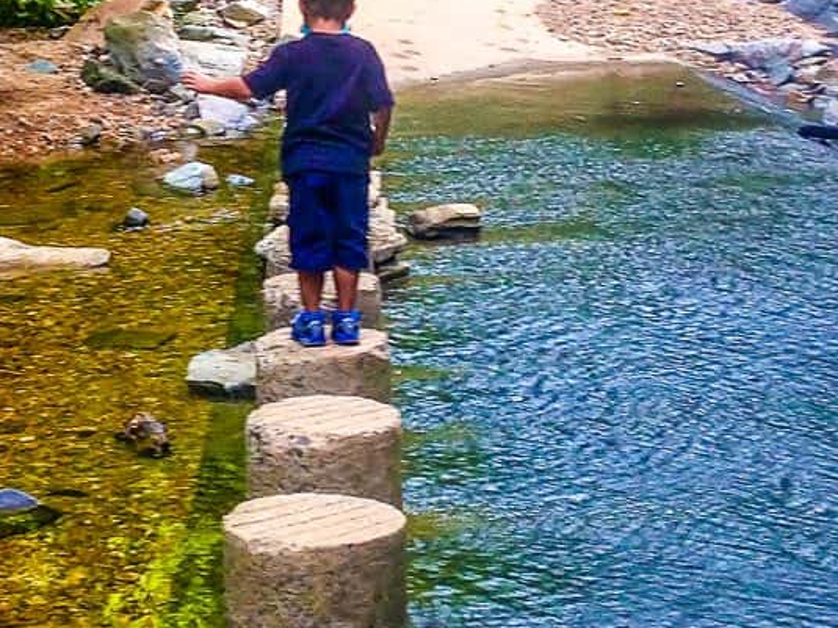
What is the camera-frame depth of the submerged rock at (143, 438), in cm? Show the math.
Edge pixels: (116, 436), (169, 436)
Real span parallel to the image plane ≈ 18.6 cm
Span in pixels = 169 − 116 = 53 px
Focal length ≈ 1570 px
Distance = focal length × real span ÷ span in pixels = 1570 × 18.6 ÷ 53 = 551.0 cm
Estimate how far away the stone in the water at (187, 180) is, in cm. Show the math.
Edge pixels: (163, 175), (219, 183)
Real span parallel to the image plane ≈ 34.2 cm
Span in pixels = √((219 − 163)² + (183 − 175)²) = 57 px
Distance = focal length × real span ÷ span in pixels = 1570 × 34.2 ÷ 57 = 942.0 cm
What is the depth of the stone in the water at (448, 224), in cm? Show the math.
Edge pixels: (405, 225), (482, 218)
Real span parallel to the image plane ≈ 38.6 cm
Span in pixels = √((482 − 405)² + (225 − 218)²) = 77 px
Distance = focal length × real span ÷ span in pixels = 1570 × 38.6 ÷ 77 = 787.0 cm
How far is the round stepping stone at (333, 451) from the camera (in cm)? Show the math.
Edge pixels: (244, 444), (401, 453)
Real span parallel to the image plane ≈ 39.5 cm
Span in pixels = √((401 − 244)² + (453 − 444)²) = 157 px
Distance = focal length × real span ÷ span in pixels = 1570 × 39.5 ÷ 157 = 395.0 cm
